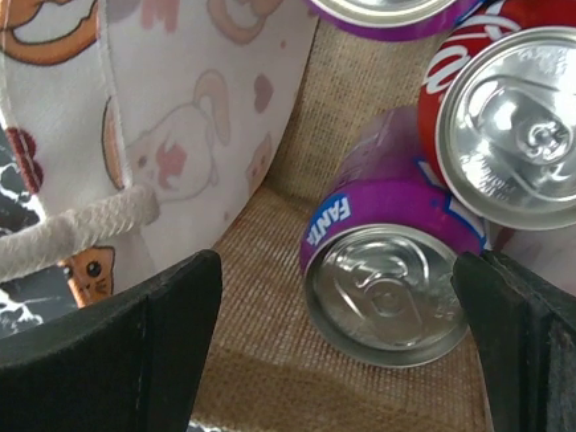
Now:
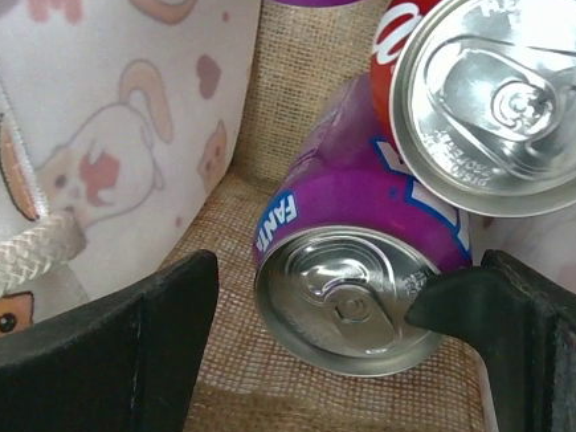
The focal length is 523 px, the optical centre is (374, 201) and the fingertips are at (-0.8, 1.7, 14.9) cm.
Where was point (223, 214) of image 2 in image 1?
[259, 218]
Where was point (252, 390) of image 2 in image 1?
[284, 363]
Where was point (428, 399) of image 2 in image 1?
[438, 393]
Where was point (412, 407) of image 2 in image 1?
[424, 397]
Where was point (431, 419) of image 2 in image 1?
[440, 409]
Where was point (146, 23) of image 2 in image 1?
[221, 40]
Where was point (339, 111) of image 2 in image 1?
[381, 135]
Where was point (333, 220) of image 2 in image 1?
[382, 221]
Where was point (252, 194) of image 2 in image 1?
[283, 205]
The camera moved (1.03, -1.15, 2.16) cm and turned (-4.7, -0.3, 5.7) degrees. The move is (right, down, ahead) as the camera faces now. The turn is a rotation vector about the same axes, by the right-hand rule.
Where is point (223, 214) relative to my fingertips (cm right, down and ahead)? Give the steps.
In image 1: (259, 218)
Lens distortion: small
With the camera's turn undone = (259, 218) rotated by (4.7, 0.3, -5.7) degrees = (262, 186)
Shift in x = 262 - 223 = 39 px
Pixels from centre = 262 - 374 = -112 px
Depth = (focal length × move right - pixels from centre × move ahead) / shift = (523 × 1.03 - (-112) × 2.16) / 39 = (538.69 - (-241.92)) / 39 = 780.61 / 39 = 20.0 cm
Right of the camera = (x - centre x) × depth / focal length = (223 - 374) × 20.0 / 523 = -5.8 cm
Down from the camera = (y - centre y) × depth / focal length = (214 - 201) × 20.0 / 523 = 0.5 cm
Offset = (right, down, depth) - fingertips = (-5.8, 0.5, 20.0) - (-0.8, 1.7, 14.9) = (-5.0, -1.2, 5.1) cm
Would the fingertips close on that exact spot? no
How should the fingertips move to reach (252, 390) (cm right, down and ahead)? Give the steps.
In image 1: (284, 363)
Lens distortion: small
With the camera's turn undone = (284, 363) rotated by (4.7, 0.3, -5.7) degrees = (303, 325)
Shift in y = 325 - 390 = -65 px
Pixels from centre = 325 - 201 = 124 px
Depth = (focal length × move down - pixels from centre × move ahead) / shift = (523 × (-1.15) - 124 × 2.16) / (-65) = (-601.45 - 267.84) / (-65) = -869.29 / (-65) = 13.4 cm
Right of the camera = (x - centre x) × depth / focal length = (252 - 374) × 13.4 / 523 = -3.1 cm
Down from the camera = (y - centre y) × depth / focal length = (390 - 201) × 13.4 / 523 = 4.8 cm
Offset = (right, down, depth) - fingertips = (-3.1, 4.8, 13.4) - (-0.8, 1.7, 14.9) = (-2.3, 3.1, -1.5) cm
Would the fingertips close on that exact spot? maybe
